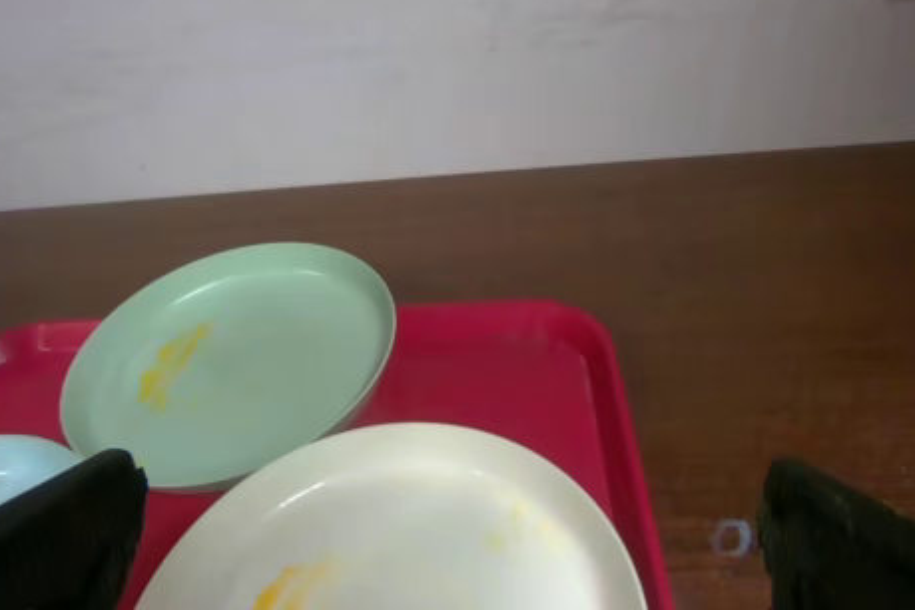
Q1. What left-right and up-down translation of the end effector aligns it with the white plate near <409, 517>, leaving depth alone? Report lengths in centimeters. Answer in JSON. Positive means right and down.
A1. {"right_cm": -1.7, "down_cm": 15.3}

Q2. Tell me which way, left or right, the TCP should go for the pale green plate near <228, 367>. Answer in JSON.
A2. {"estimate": "left"}

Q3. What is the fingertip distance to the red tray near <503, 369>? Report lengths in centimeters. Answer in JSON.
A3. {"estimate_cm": 28.0}

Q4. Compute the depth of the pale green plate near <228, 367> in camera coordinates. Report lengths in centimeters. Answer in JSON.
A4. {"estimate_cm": 39.0}

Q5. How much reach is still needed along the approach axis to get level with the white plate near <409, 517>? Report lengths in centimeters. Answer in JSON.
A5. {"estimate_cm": 13.6}

